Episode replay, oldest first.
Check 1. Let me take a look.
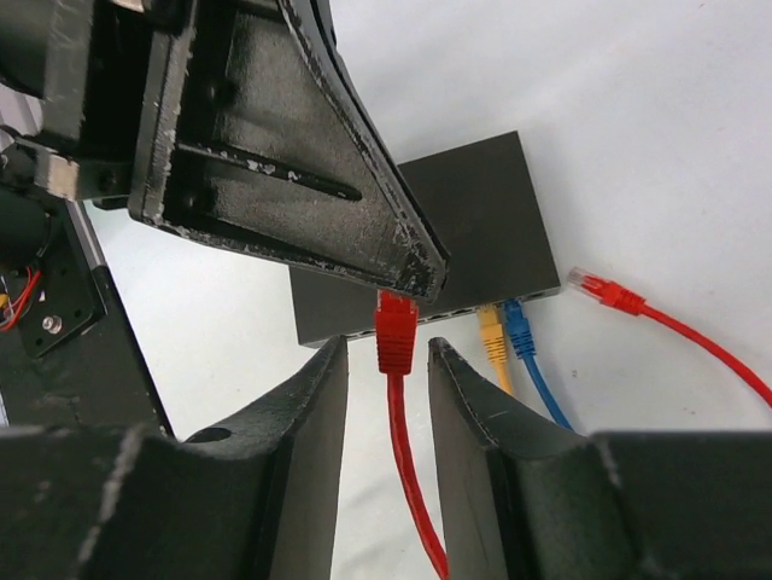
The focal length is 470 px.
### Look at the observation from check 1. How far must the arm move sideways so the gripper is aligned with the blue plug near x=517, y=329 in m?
right 0.073 m

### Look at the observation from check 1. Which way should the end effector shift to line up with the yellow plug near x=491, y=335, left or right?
right

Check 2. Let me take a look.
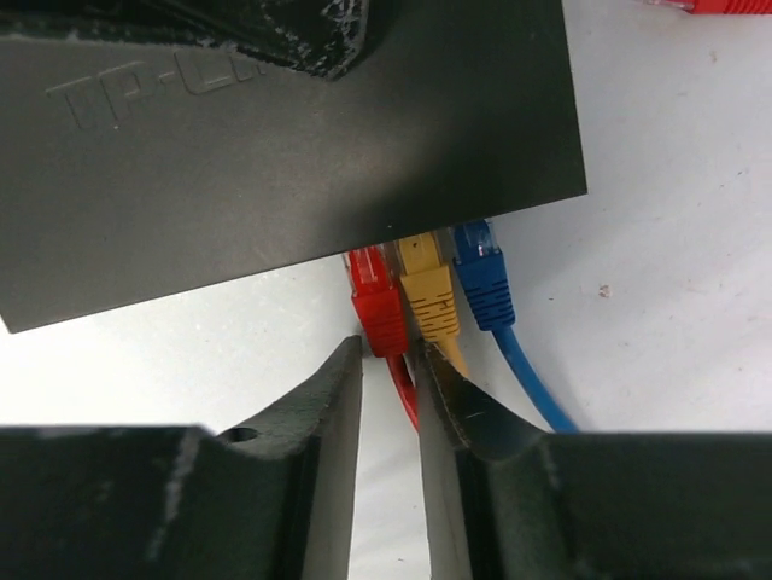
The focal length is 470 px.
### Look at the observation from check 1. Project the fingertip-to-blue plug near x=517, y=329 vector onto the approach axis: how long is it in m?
0.072 m

